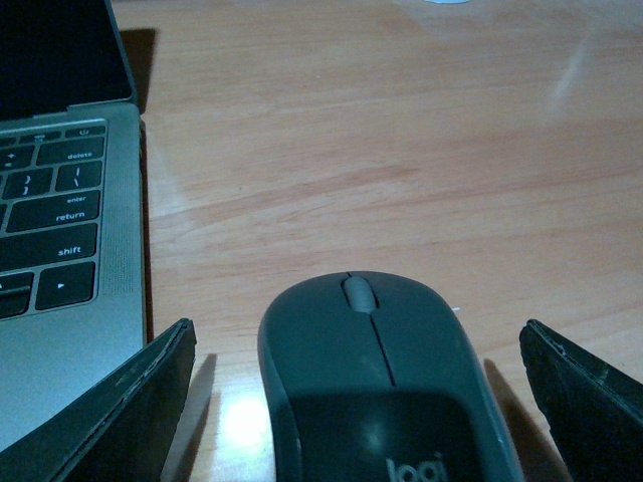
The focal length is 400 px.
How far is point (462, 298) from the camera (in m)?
0.155
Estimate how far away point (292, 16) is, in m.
0.333
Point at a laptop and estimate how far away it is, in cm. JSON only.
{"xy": [49, 250], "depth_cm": 14.4}
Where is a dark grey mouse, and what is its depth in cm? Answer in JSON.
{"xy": [377, 387], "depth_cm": 8.7}
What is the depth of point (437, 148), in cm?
22.1
